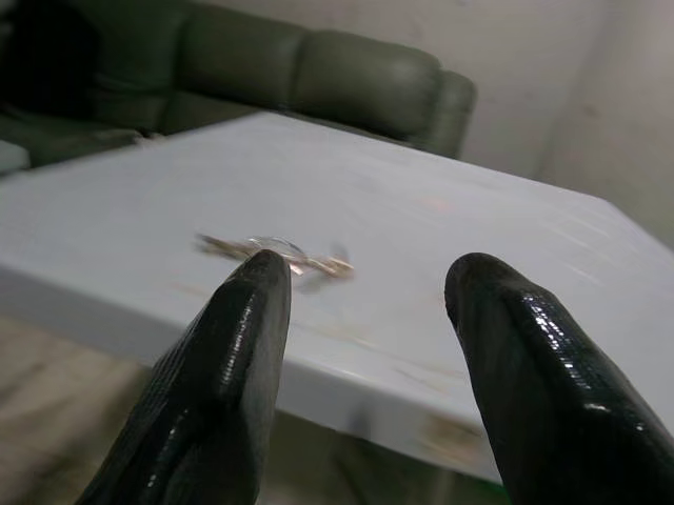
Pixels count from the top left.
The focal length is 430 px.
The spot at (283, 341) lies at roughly 92 mm from the camera.
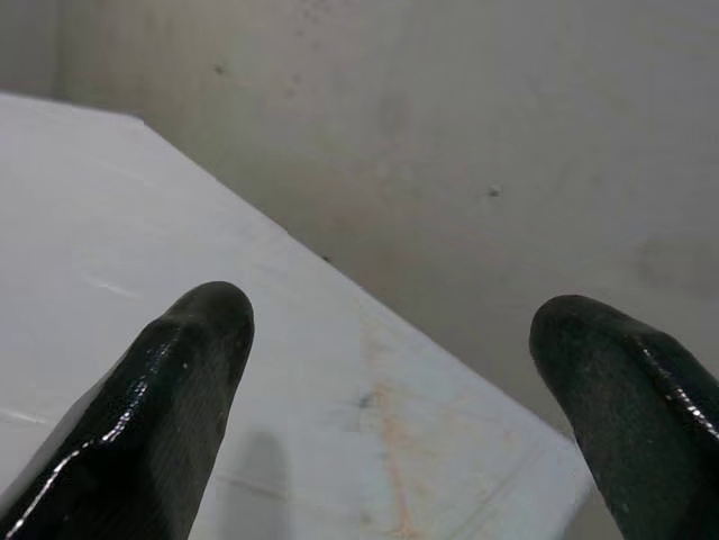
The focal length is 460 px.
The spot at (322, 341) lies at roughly 343 mm from the camera.
